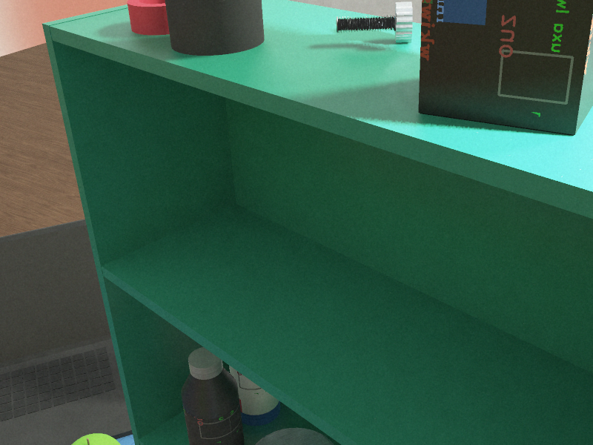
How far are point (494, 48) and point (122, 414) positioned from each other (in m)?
0.899

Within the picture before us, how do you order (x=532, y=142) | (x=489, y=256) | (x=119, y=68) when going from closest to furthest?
(x=532, y=142)
(x=489, y=256)
(x=119, y=68)

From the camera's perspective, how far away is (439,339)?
1.702 ft

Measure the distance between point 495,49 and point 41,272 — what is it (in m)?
1.008

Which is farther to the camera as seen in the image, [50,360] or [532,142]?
[50,360]

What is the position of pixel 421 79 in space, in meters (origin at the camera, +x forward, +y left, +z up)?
(0.327, -0.057, 0.065)

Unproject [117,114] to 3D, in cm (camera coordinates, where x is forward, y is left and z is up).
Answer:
(59.3, 14.7, 8.9)

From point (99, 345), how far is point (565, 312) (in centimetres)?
89.5

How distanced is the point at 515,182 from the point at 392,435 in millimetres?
217

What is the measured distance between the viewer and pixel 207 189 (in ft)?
2.254

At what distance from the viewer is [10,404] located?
1.087 meters

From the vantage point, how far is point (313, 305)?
562mm

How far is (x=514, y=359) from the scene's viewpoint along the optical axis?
1.626 feet

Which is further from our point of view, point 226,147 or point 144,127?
point 226,147

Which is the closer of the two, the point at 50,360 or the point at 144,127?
the point at 144,127

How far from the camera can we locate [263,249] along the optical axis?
0.640m

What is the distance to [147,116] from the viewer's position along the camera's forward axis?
613 millimetres

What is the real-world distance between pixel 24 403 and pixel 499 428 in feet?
2.796

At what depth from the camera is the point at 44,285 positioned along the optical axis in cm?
117.1

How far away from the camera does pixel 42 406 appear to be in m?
1.080

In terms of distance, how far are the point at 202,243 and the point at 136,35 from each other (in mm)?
221

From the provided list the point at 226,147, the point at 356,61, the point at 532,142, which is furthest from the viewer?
the point at 226,147

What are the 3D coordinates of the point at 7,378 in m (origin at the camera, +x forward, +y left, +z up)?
(1.139, 0.456, -0.246)
